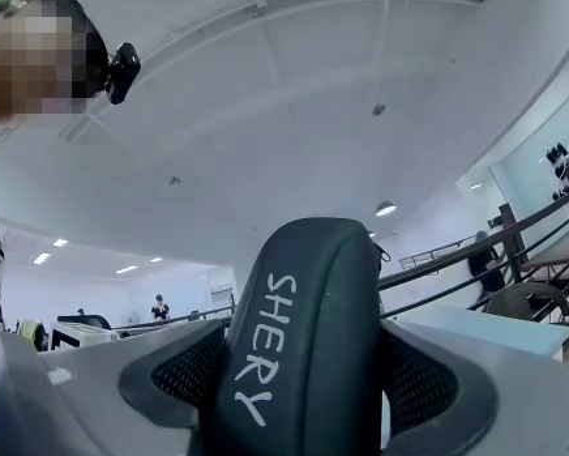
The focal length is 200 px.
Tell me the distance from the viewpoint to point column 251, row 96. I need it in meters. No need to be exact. 2.4
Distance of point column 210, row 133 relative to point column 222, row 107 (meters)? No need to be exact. 0.5
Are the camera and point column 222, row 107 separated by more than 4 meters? no
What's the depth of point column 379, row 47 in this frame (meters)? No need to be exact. 1.9
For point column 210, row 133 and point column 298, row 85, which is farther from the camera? point column 210, row 133
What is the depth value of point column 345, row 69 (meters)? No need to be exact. 2.3
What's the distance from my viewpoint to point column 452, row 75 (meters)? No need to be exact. 2.1
